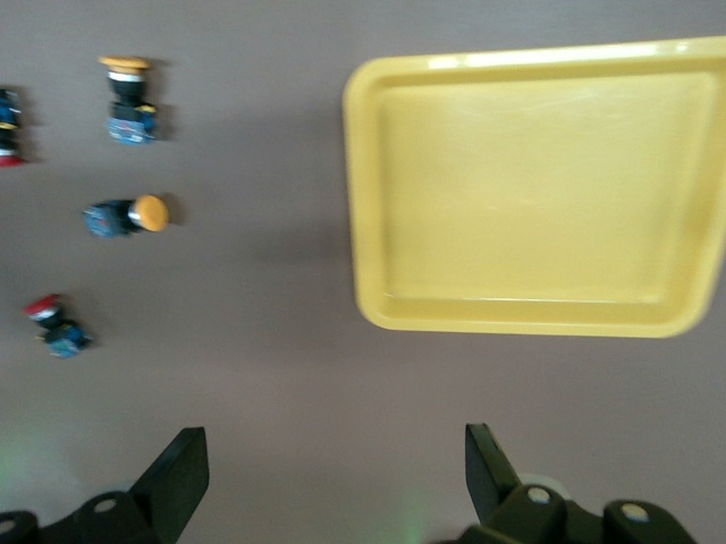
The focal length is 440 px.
Q1. Is the yellow button at (150, 209) neither left of the centre nor in the exact middle of the photo?
A1. no

Q2. In a 1x2 grid whose cells are indexed by decreasing x, which cell contains the tray at (538, 189), column 0 or column 1?
A2. column 0

